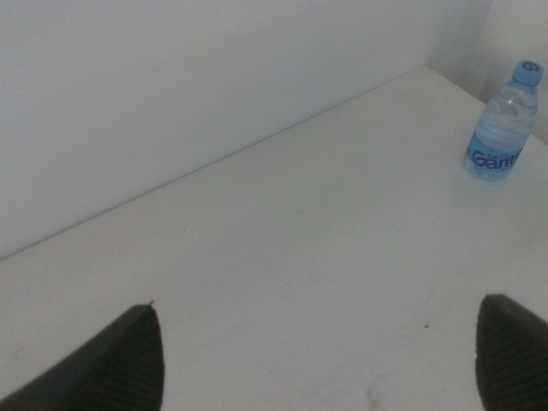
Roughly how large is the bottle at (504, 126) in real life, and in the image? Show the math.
Actual span ≈ 15.8 cm
Endpoints: (480, 177), (534, 63)
Span in the image = sqrt((534 - 480)^2 + (177 - 63)^2) = 126 px
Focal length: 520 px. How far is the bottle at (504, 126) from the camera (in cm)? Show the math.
Distance from the camera = focal length * actual span / span in the image = 520 * 15.8 / 126 = 65.2 cm
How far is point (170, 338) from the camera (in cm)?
54.6
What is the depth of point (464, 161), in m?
0.74
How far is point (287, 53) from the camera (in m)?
0.66
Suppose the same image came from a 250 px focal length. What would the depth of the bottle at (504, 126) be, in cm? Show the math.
Distance from the camera = focal length * actual span / span in the image = 250 * 15.8 / 126 = 31.3 cm
